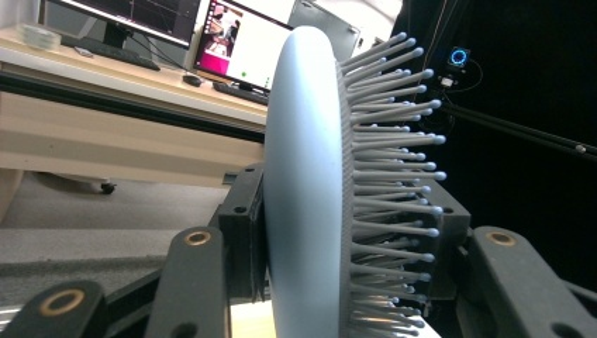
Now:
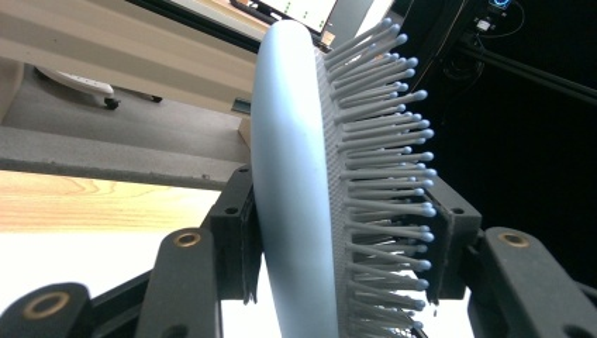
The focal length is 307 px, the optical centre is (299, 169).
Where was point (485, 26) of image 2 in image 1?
[448, 82]
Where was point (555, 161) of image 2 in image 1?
[538, 204]
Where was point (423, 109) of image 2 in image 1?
hidden
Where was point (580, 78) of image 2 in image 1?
[542, 125]
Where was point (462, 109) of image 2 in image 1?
[442, 159]
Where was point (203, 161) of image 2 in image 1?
hidden
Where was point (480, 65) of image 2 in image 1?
[451, 118]
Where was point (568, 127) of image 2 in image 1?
[542, 171]
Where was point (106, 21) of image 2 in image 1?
[98, 123]
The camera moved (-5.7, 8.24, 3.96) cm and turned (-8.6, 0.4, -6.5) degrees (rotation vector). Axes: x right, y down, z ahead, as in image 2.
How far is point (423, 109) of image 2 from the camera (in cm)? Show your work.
Match in image 1: hidden, so can't triangulate
Depth ≈ 137.9 cm
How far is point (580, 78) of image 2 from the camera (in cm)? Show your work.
Match in image 1: (542, 125)
Lens distortion: small
Without the rotation = (542, 125) rotated by (8.6, -0.4, 6.5) degrees = (551, 106)
Parallax in x = 551 - 580 = -29 px
Pixels from centre = 551 - 299 = 252 px
Depth = (focal length * move right - pixels from centre * move ahead) / parallax = (307 * (-5.7) - 252 * 3.96) / (-29) = (-1749.9 - 997.92) / (-29) = -2747.82 / (-29) = 94.8 cm
